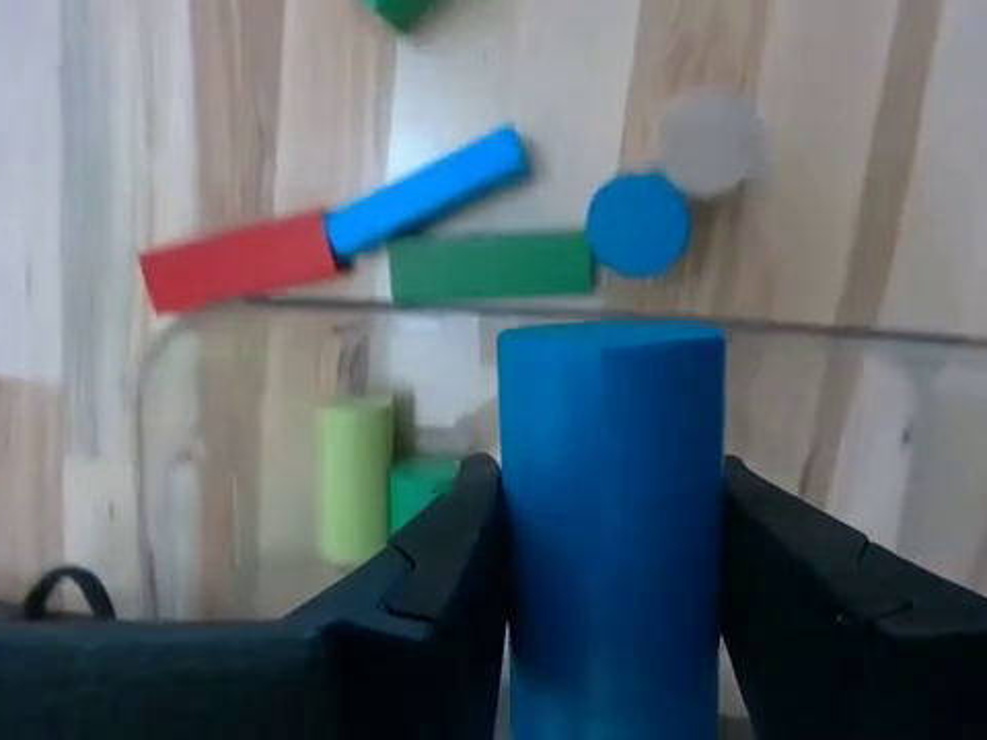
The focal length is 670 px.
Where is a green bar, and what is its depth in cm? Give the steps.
Pixel: (490, 266)
Edge pixels: (490, 232), (493, 298)
Size in pixels = √((493 − 490)² + (298 − 232)²) = 66 px
Actual size ≈ 2.4 cm
Depth = focal length × actual size / size in pixels = 670 × 2.4 / 66 = 24.4 cm
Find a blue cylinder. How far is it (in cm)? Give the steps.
Pixel: (611, 512)
Edge pixels: (513, 530), (720, 530)
Size in pixels = 720 − 513 = 207 px
Actual size ≈ 2.7 cm
Depth = focal length × actual size / size in pixels = 670 × 2.7 / 207 = 8.7 cm
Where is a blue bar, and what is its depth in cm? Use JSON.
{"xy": [426, 190], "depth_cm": 23.3}
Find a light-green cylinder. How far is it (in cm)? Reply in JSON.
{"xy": [354, 477], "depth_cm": 24.2}
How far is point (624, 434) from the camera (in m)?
0.080
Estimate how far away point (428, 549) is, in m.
0.072
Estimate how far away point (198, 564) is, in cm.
29.0
